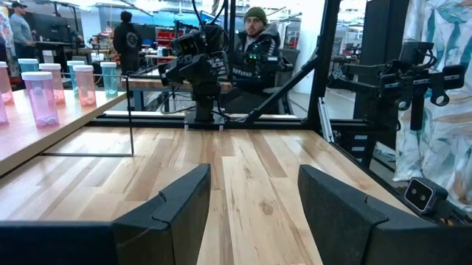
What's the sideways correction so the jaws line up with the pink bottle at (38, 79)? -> 23 cm to the left
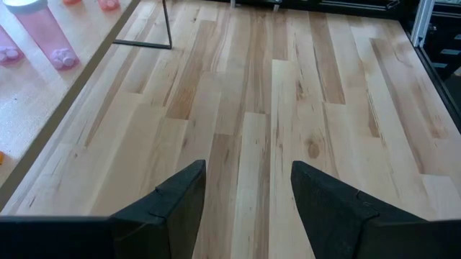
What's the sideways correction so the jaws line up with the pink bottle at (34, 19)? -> 17 cm to the left
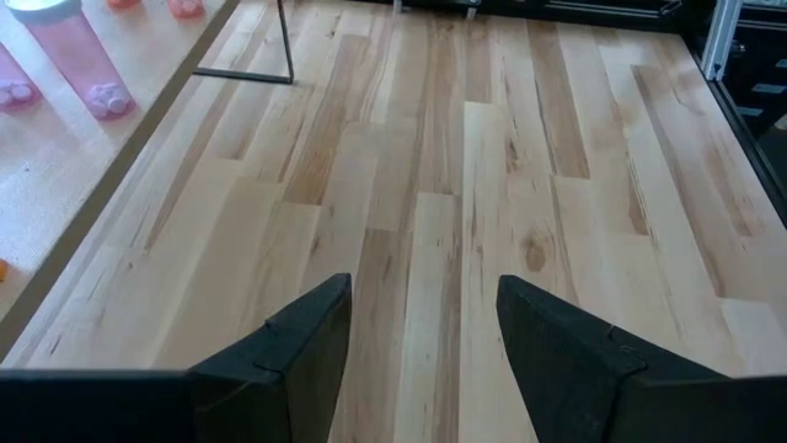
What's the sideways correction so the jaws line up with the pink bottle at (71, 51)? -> 17 cm to the left
